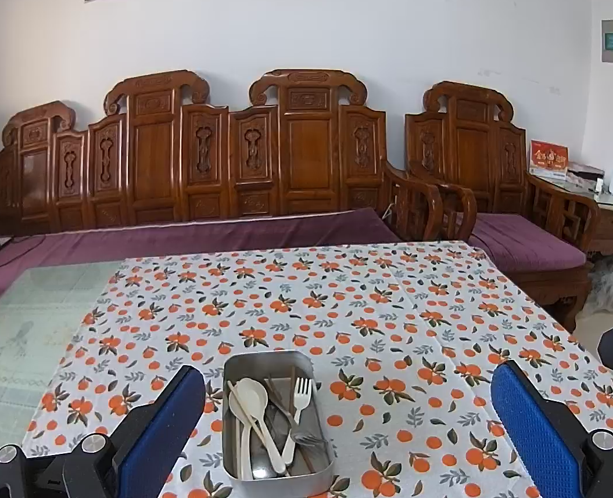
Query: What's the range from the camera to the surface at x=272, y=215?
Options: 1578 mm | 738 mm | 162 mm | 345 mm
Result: 1578 mm
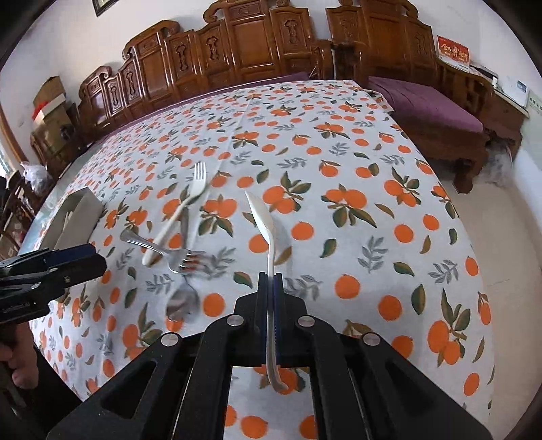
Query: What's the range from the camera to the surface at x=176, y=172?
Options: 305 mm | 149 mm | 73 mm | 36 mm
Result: 305 mm
